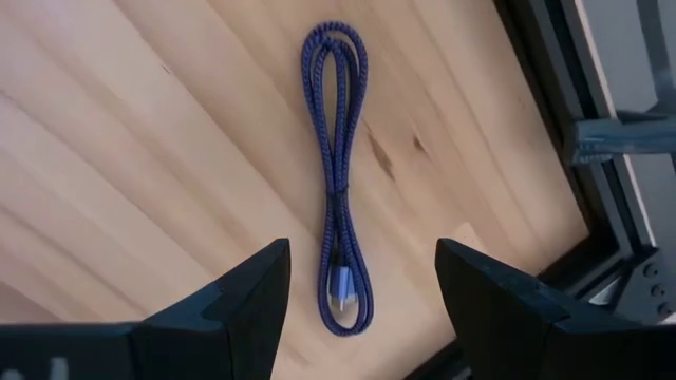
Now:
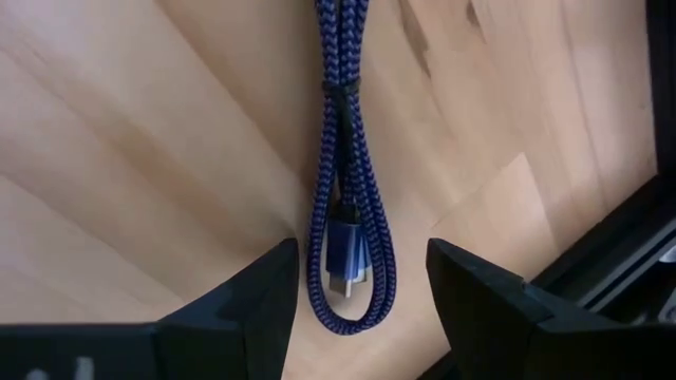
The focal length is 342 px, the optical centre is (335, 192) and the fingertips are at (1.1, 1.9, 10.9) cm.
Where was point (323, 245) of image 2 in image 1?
[328, 279]
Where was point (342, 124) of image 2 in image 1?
[335, 211]
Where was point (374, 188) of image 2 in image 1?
[356, 246]
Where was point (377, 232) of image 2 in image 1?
[359, 272]
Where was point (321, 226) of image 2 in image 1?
[326, 266]
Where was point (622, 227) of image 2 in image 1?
[557, 274]
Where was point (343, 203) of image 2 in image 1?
[339, 254]
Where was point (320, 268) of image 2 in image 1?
[326, 292]
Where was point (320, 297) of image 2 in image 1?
[326, 310]
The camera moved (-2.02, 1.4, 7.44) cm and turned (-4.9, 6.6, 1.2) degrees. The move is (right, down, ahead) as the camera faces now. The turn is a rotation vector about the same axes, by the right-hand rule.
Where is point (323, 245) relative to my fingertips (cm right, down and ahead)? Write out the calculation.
In image 1: (328, 279)
Lens distortion: small
Without the rotation = (328, 279) rotated by (4.9, -6.6, -1.2) degrees = (290, 250)
Shift in x = 290 - 323 = -33 px
Pixels from centre = 290 - 335 = -45 px
Depth = (focal length * move right - pixels from centre * move ahead) / shift = (342 * (-2.02) - (-45) * 7.44) / (-33) = (-690.84 - (-334.8)) / (-33) = -356.04 / (-33) = 10.8 cm
Right of the camera = (x - centre x) * depth / focal length = (323 - 335) * 10.8 / 342 = -0.4 cm
Down from the camera = (y - centre y) * depth / focal length = (245 - 192) * 10.8 / 342 = 1.7 cm
Offset = (right, down, depth) - fingertips = (-0.4, 1.7, 10.8) - (1.1, 1.9, 10.9) = (-1.5, -0.2, -0.1) cm
Is that point where the fingertips would close? yes
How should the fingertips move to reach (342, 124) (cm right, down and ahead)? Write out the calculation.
In image 1: (335, 211)
Lens distortion: small
Without the rotation = (335, 211) rotated by (4.9, -6.6, -1.2) degrees = (296, 182)
Shift in y = 182 - 124 = 58 px
Pixels from centre = 182 - 192 = -10 px
Depth = (focal length * move down - pixels from centre * move ahead) / shift = (342 * 1.4 - (-10) * 7.44) / 58 = (478.8 - (-74.4)) / 58 = 553.2 / 58 = 9.5 cm
Right of the camera = (x - centre x) * depth / focal length = (342 - 335) * 9.5 / 342 = 0.2 cm
Down from the camera = (y - centre y) * depth / focal length = (124 - 192) * 9.5 / 342 = -1.9 cm
Offset = (right, down, depth) - fingertips = (0.2, -1.9, 9.5) - (1.1, 1.9, 10.9) = (-0.9, -3.8, -1.4) cm
Is that point where the fingertips would close? no
